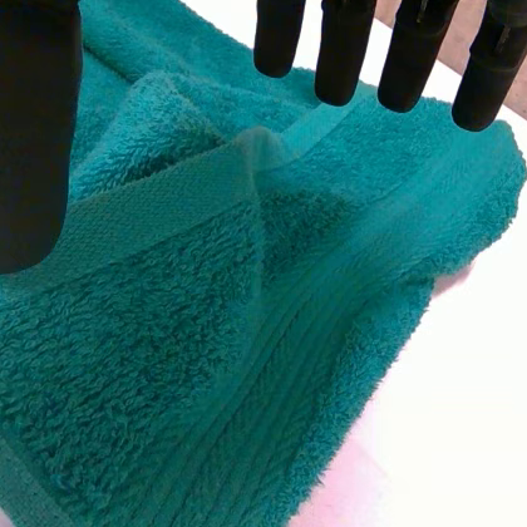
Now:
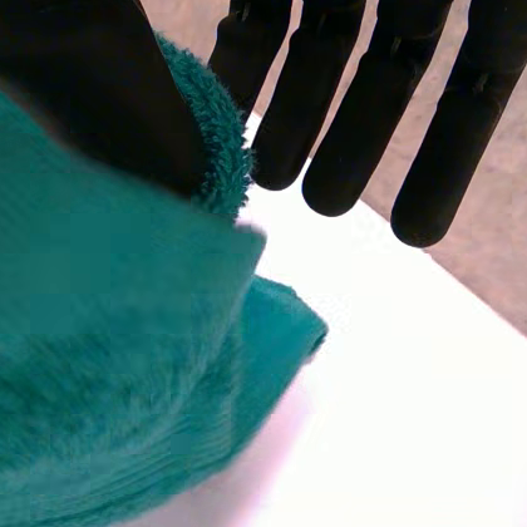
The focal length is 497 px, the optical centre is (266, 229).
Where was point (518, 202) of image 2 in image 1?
out of view
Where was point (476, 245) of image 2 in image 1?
out of view
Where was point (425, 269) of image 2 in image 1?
out of view
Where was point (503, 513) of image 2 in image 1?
out of view
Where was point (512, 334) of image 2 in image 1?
out of view
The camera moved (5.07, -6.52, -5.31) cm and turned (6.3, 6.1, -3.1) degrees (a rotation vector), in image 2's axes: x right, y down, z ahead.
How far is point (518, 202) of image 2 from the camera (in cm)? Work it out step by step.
Same point in image 1: out of view, so can't triangulate
Estimated depth ~ 60.8 cm
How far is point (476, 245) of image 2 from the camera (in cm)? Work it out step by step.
Same point in image 1: out of view, so can't triangulate
Estimated depth ~ 64.8 cm
